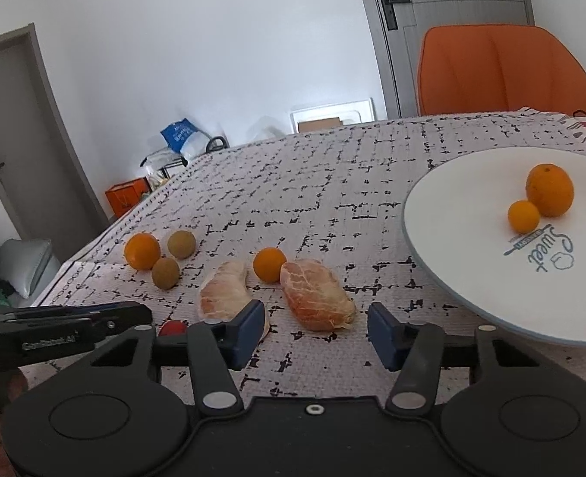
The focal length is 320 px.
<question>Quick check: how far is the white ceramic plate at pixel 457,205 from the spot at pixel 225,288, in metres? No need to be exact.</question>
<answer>The distance is about 0.18 metres.</answer>
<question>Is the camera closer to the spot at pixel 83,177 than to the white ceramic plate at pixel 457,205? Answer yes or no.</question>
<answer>no</answer>
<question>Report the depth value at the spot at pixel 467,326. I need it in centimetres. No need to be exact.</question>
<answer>Around 15 centimetres.</answer>
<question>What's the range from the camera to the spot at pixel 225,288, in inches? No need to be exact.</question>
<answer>Around 9 inches.</answer>
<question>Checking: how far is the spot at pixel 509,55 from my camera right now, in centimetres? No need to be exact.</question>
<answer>I'd say 55 centimetres.</answer>
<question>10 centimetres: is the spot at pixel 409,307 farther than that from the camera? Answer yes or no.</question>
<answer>yes</answer>
